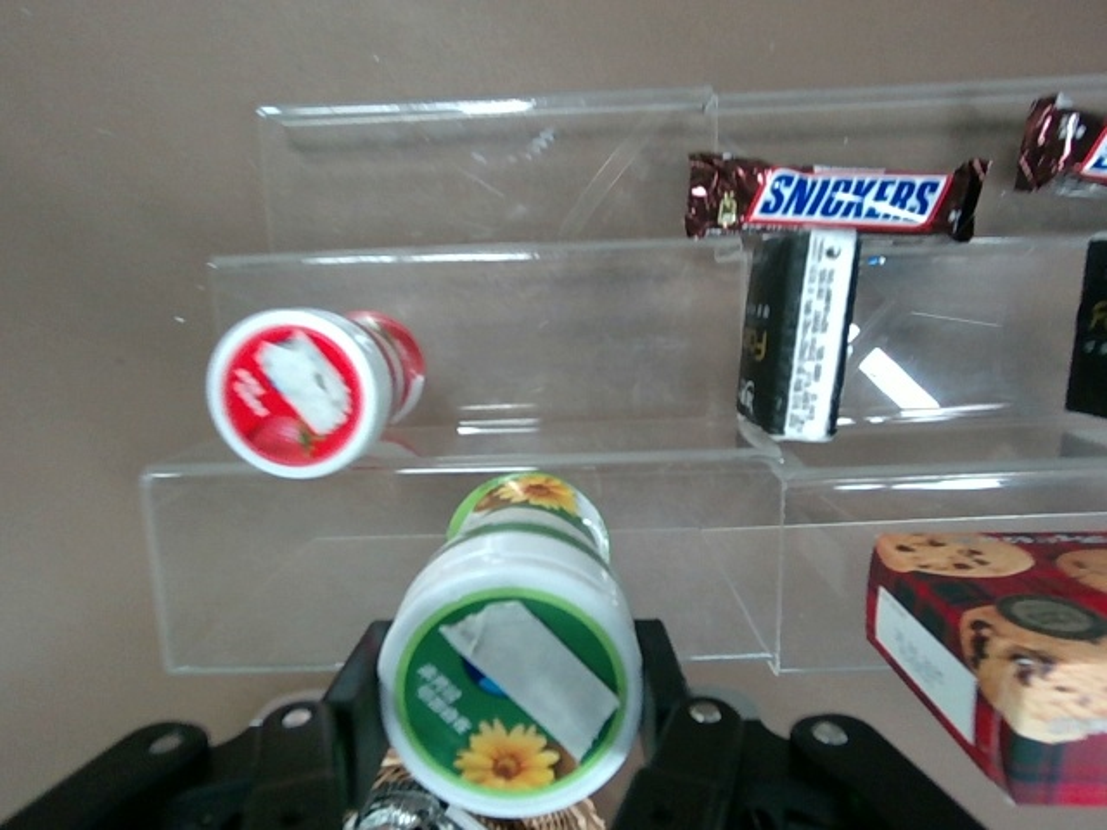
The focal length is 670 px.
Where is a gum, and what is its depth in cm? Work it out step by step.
Location: (509, 666)
Edges: (381, 656), (635, 635)
Apparent span = sqrt((635 - 381)**2 + (656 - 635)**2) = 255 px
True span ~ 5.0 cm
Depth = focal length * true span / apparent span = 670 * 5.0 / 255 = 13.1 cm
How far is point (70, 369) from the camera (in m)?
0.383
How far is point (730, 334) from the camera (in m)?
0.374
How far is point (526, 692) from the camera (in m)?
0.130
